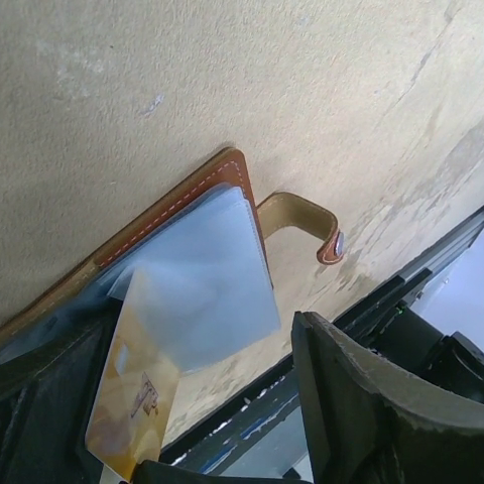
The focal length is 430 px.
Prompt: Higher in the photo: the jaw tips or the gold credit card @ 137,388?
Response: the jaw tips

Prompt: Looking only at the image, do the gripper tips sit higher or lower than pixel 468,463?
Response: higher

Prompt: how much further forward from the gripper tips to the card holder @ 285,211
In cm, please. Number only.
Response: 6

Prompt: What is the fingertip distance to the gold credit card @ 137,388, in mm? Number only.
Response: 39

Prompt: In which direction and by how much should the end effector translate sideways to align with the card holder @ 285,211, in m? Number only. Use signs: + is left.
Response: -0.03

